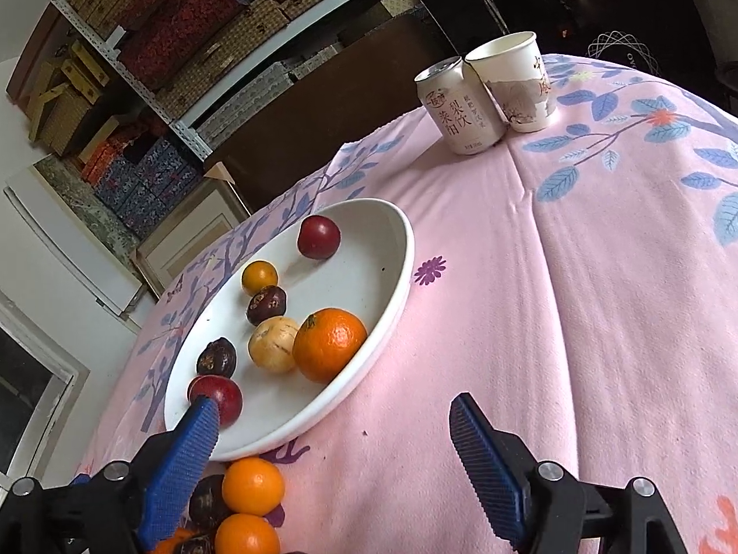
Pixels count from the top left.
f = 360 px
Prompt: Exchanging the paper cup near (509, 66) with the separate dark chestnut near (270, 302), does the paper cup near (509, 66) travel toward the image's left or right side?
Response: Left

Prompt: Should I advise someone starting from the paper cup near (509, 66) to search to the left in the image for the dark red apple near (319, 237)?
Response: Yes

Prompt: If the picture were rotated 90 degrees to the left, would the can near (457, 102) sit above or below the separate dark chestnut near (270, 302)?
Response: Above

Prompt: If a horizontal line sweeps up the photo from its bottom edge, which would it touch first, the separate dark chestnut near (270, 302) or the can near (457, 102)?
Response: The separate dark chestnut

